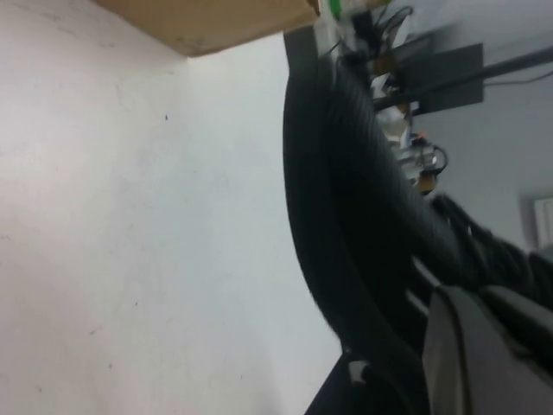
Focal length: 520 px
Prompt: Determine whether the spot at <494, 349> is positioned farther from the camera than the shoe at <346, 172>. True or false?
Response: False

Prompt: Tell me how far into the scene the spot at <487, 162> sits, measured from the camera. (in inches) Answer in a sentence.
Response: Along the camera's viewing axis, the spot at <487, 162> is 104.5 inches out.

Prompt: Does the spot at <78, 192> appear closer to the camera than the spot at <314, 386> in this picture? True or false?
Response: True

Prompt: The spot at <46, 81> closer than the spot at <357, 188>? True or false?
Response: False

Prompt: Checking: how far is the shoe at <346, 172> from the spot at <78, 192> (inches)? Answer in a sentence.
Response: The real-world distance between the shoe at <346, 172> and the spot at <78, 192> is approximately 8.5 inches.

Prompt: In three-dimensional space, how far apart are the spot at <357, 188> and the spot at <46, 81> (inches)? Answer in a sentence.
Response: A string stretched from the spot at <357, 188> to the spot at <46, 81> would measure 9.1 inches.

